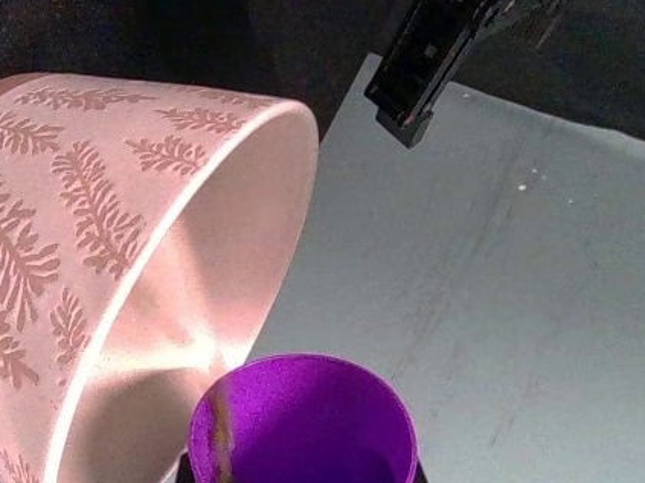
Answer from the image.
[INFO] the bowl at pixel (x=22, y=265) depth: 0.115 m
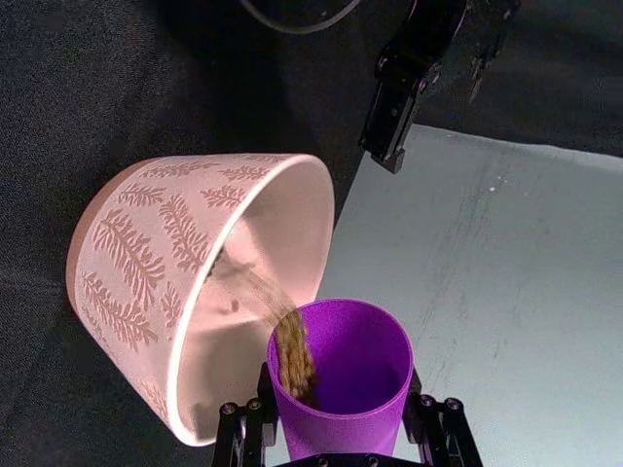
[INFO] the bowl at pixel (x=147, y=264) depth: 0.130 m
